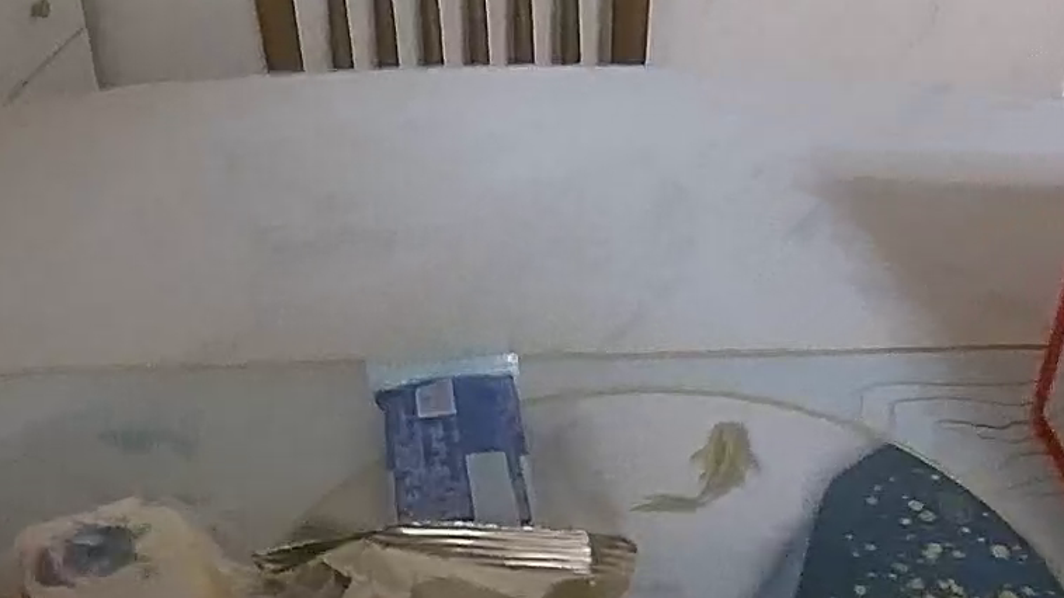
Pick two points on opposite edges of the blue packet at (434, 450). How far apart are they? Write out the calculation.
Actual span: about 4.4 cm
Opposite edges: (384, 457), (527, 439)
Apparent span = sqrt((527 - 384)^2 + (457 - 439)^2) = 144 px
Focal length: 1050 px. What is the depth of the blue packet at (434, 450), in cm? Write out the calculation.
Depth = focal length * actual span / apparent span = 1050 * 4.4 / 144 = 32.1 cm
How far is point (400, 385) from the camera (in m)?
0.349
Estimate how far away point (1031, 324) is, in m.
0.381
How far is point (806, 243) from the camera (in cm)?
43.8
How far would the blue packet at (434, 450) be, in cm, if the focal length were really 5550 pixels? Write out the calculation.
Depth = focal length * actual span / apparent span = 5550 * 4.4 / 144 = 169.6 cm
